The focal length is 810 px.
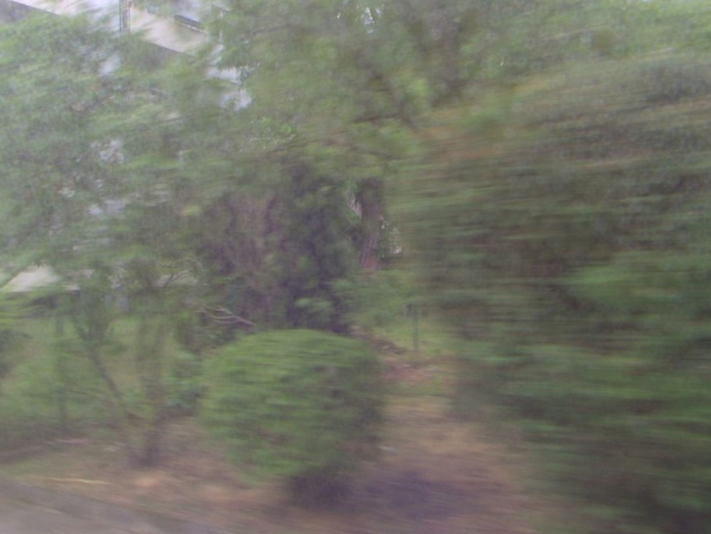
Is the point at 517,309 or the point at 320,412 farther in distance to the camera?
the point at 320,412

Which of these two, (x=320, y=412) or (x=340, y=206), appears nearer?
(x=320, y=412)

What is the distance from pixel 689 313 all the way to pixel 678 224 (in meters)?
0.28

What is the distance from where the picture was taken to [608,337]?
299 centimetres

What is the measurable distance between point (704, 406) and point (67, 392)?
3861mm

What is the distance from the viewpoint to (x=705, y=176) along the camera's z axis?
2457mm

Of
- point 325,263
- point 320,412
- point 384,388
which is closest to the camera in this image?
point 320,412

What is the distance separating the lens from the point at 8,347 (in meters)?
5.91

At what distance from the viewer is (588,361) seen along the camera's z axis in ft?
10.6

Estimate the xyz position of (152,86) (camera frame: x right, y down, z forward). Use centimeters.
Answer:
(-109, -93, 430)

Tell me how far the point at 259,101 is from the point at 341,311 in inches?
147

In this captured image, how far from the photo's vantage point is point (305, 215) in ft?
27.9

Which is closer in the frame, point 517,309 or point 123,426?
point 517,309

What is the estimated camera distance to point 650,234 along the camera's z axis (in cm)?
276

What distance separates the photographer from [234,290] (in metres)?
8.01

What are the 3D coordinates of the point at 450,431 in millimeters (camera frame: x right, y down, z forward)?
(741, 1250, 6410)

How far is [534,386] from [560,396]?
0.38 feet

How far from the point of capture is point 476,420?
260 inches

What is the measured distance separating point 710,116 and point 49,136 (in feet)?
12.4

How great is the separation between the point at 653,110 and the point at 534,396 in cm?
97

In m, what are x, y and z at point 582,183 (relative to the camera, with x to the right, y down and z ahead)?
(0.73, -0.26, 2.67)

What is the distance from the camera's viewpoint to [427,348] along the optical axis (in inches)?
488

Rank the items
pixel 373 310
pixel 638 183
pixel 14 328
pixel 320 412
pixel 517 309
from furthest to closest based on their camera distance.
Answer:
pixel 373 310
pixel 14 328
pixel 320 412
pixel 517 309
pixel 638 183
